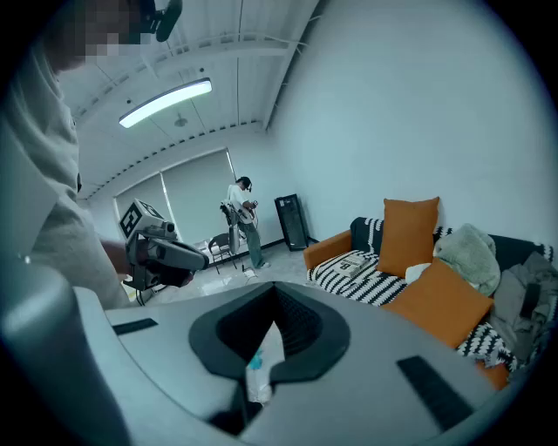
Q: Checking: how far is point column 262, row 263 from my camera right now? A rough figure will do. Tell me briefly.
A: Point column 262, row 263 sits about 2.3m away.
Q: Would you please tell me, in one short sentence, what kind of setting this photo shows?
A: It shows an indoor room with pale walls and a sofa along one side.
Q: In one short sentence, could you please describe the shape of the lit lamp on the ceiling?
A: The lamp is a long, narrow strip that looks slightly curved through the lens.
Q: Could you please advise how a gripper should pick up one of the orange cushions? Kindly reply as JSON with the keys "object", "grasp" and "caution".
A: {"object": "orange cushion", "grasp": "pinch a corner or an edge firmly, then lift slowly", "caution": "it is soft and may sag or swing, so avoid dragging the nearby fabrics along with it"}
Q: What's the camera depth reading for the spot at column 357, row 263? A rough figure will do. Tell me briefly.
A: Roughly 0.9m from the viewpoint.
